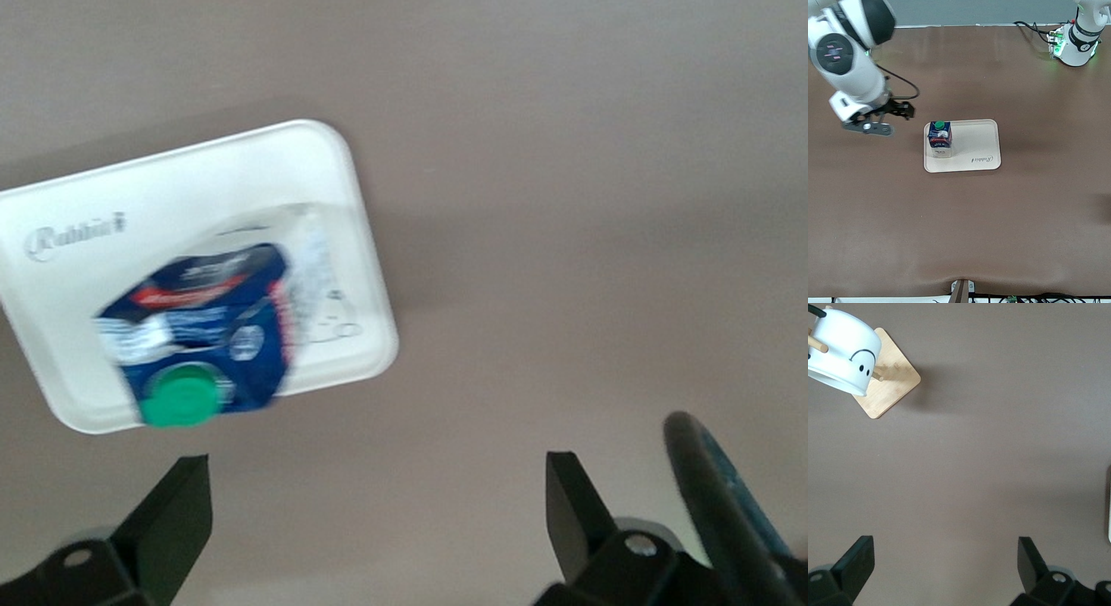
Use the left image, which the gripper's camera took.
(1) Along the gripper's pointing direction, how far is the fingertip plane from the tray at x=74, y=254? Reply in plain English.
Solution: The forward offset of the tray at x=74, y=254 from the gripper's fingertips along the tool axis is 0.294m.
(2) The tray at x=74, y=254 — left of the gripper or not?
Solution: yep
